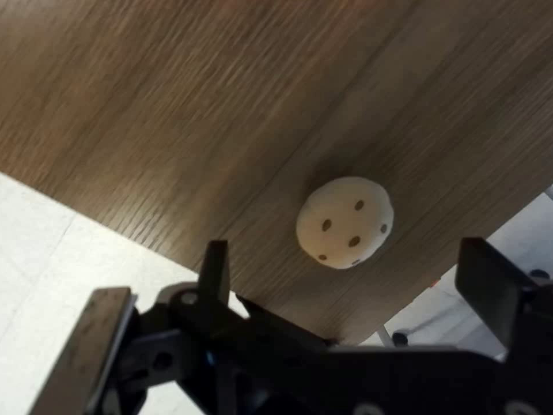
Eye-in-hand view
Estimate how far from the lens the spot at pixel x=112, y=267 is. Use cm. Somewhere near 112.7 centimeters.
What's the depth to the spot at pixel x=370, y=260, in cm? Roughly 27.3 centimeters from the viewpoint.
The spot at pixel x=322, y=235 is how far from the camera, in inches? It's about 8.8 inches away.
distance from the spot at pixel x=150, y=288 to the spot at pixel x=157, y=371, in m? Looks like 1.140 meters.
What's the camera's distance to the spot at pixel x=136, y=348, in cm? 10.7 centimeters from the camera.
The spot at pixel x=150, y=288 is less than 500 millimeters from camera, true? no
